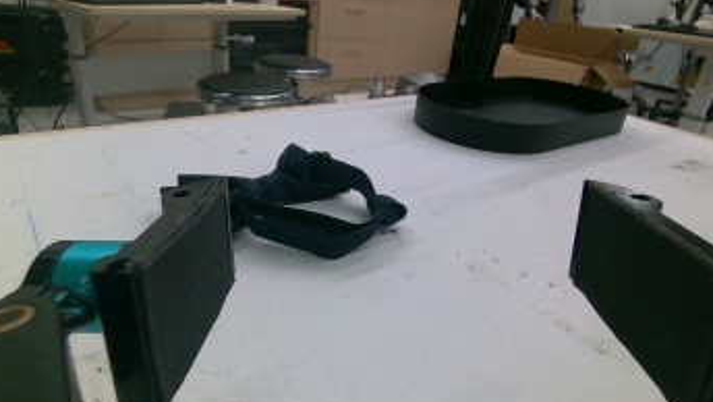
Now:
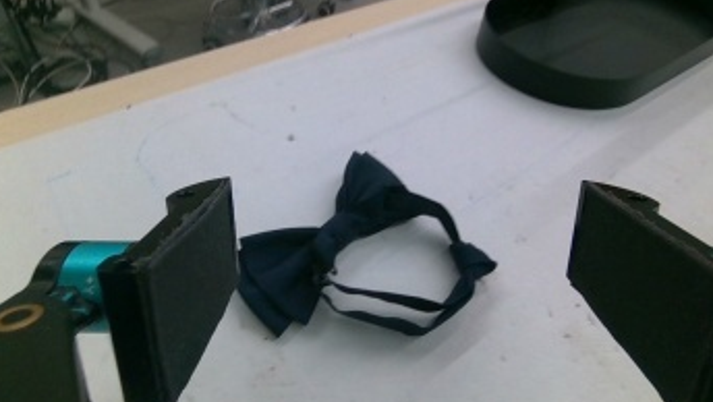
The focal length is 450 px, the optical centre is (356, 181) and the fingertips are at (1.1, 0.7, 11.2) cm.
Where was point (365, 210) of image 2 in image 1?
[293, 172]
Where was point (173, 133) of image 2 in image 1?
[141, 143]
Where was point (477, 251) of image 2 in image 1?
[389, 199]
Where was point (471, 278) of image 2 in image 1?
[382, 217]
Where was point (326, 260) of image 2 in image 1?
[252, 196]
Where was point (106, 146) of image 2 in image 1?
[79, 146]
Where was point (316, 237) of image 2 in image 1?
[247, 183]
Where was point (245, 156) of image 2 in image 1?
[201, 158]
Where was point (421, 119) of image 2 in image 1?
[359, 149]
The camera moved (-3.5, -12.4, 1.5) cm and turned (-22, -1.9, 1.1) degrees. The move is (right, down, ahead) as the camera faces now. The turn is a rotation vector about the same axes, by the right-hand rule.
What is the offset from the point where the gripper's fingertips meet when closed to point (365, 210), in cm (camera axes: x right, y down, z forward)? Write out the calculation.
In image 1: (293, 172)
Lens distortion: small
Corrected for the turn = (293, 172) rotated by (22, 1.9, -1.1) degrees = (302, -10)
Shift in y = -10 - 210 = -220 px
Pixels from centre = -10 - 181 = -191 px
Depth = (focal length * move down - pixels from centre * move ahead) / shift = (450 * (-12.4) - (-191) * 1.5) / (-220) = (-5580 - (-286.5)) / (-220) = -5293.5 / (-220) = 24.1 cm
Right of the camera = (x - centre x) * depth / focal length = (365 - 356) * 24.1 / 450 = 0.5 cm
Down from the camera = (y - centre y) * depth / focal length = (210 - 181) * 24.1 / 450 = 1.6 cm
From the fingertips = (right, down, depth) - fingertips = (0.5, 1.6, 24.1) - (1.1, 0.7, 11.2) = (-0.6, 0.9, 12.9) cm
If I closed now, would that point be between the fingertips? no
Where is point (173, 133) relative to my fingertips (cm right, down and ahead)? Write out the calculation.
In image 1: (141, 143)
Lens distortion: small
Corrected for the turn = (141, 143) rotated by (22, 1.9, -1.1) degrees = (134, -40)
Shift in y = -40 - 133 = -173 px
Pixels from centre = -40 - 181 = -221 px
Depth = (focal length * move down - pixels from centre * move ahead) / shift = (450 * (-12.4) - (-221) * 1.5) / (-173) = (-5580 - (-331.5)) / (-173) = -5248.5 / (-173) = 30.3 cm
Right of the camera = (x - centre x) * depth / focal length = (173 - 356) * 30.3 / 450 = -12.3 cm
Down from the camera = (y - centre y) * depth / focal length = (133 - 181) * 30.3 / 450 = -3.2 cm
From the fingertips = (right, down, depth) - fingertips = (-12.3, -3.2, 30.3) - (1.1, 0.7, 11.2) = (-13.4, -3.9, 19.1) cm
If I closed now, would that point be between the fingertips? no
